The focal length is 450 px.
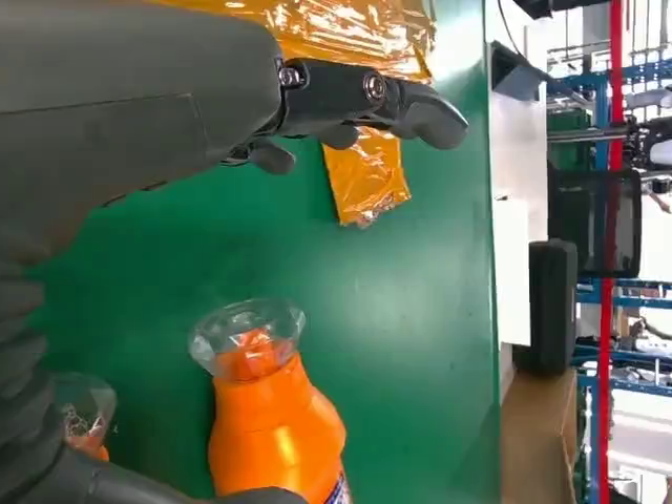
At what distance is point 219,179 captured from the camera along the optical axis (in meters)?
0.272

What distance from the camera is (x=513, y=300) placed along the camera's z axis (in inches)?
30.79

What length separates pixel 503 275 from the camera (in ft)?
2.529

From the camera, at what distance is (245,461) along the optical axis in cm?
23.9

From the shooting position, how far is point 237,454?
0.790ft

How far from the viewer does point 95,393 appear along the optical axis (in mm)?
187

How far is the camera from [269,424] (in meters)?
0.239

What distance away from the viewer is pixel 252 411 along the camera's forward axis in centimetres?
23.8
